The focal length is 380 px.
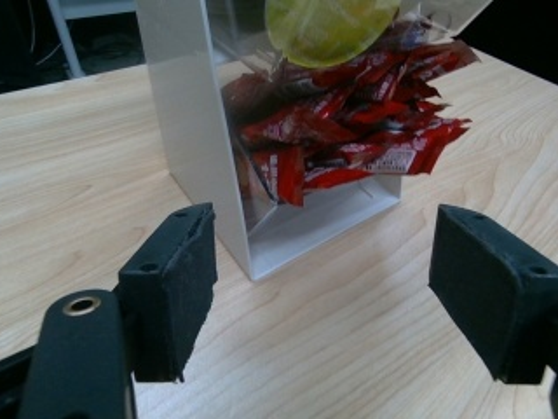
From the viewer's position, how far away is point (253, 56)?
0.501ft

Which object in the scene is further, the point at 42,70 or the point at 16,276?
the point at 42,70

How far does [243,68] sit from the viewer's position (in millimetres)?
165

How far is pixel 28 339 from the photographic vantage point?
205mm

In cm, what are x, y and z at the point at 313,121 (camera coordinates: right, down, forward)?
(1.4, -3.6, 15.4)

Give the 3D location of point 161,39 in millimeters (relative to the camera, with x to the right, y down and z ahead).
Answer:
(-63, -91, 204)

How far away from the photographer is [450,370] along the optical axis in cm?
20.4

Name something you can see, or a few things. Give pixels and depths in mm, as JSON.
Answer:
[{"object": "red packets", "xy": [354, 131], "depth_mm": 187}, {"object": "yellow lid", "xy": [328, 27], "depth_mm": 140}]

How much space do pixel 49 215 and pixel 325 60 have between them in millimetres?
221

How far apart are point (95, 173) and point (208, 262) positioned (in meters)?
0.246

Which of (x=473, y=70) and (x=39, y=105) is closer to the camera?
(x=39, y=105)

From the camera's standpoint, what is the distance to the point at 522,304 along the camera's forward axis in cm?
6.7

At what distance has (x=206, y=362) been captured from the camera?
0.201 m

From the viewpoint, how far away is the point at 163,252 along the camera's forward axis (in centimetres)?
7.8

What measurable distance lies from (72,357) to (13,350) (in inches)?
7.43

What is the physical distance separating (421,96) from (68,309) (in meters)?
0.207

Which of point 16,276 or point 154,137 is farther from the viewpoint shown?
point 154,137

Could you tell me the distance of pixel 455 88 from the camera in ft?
1.449
